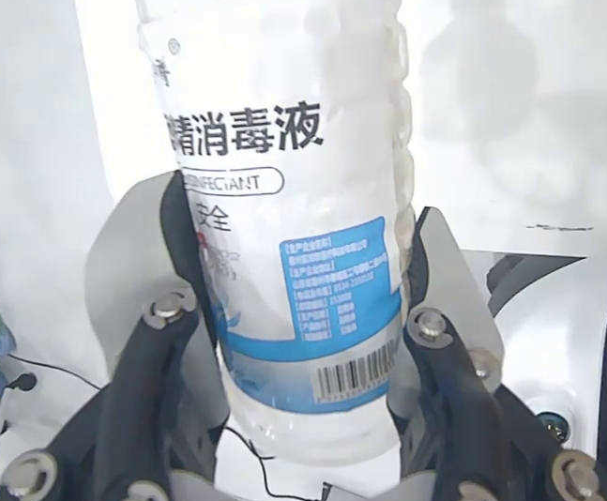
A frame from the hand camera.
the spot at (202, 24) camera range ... 0.08 meters
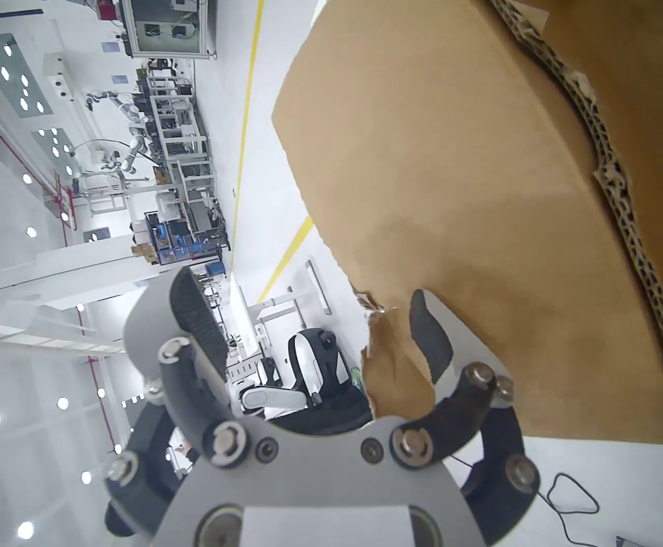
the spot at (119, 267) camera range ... 5.43 meters
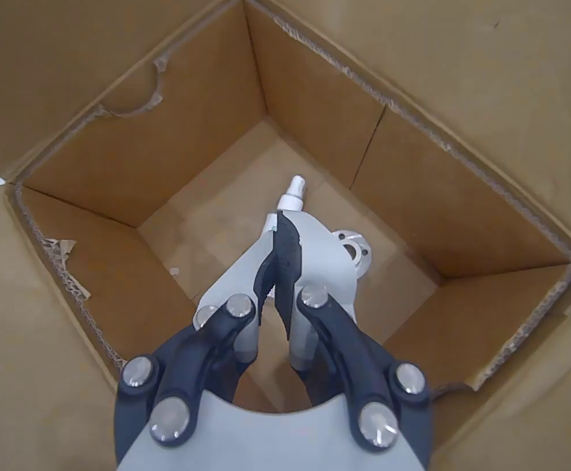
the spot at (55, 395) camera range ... 0.13 meters
